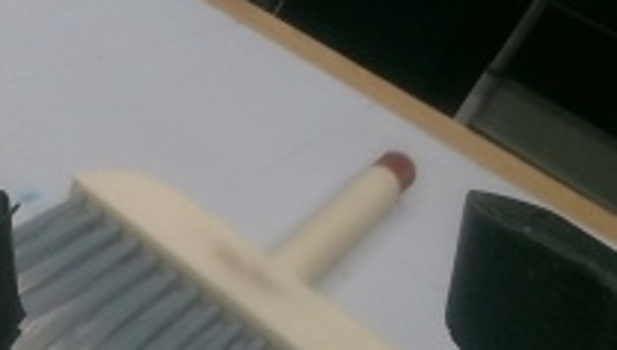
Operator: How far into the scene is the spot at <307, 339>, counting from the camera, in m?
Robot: 0.216 m
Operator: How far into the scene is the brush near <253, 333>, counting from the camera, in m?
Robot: 0.216 m
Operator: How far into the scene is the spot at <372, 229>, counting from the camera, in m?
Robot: 0.334 m
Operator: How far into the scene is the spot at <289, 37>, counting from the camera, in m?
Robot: 0.557 m
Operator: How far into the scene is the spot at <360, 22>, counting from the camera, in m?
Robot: 1.971 m
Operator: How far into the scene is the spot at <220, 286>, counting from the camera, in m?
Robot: 0.219 m
